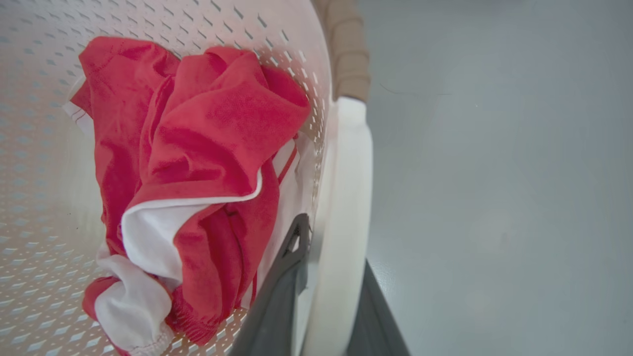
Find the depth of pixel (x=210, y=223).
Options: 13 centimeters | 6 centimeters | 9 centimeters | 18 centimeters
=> 13 centimeters
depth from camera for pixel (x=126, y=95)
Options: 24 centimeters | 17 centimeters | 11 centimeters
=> 17 centimeters
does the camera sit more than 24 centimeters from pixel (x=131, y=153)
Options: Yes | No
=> No
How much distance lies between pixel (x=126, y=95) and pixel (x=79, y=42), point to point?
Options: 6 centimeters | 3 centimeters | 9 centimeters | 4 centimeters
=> 6 centimeters
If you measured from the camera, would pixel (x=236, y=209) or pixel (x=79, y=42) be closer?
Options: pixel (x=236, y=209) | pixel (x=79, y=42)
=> pixel (x=236, y=209)
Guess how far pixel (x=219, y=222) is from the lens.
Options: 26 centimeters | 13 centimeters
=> 13 centimeters
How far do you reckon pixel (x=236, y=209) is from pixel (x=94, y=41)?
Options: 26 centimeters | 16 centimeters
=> 16 centimeters
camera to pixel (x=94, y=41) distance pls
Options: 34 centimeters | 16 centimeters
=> 16 centimeters
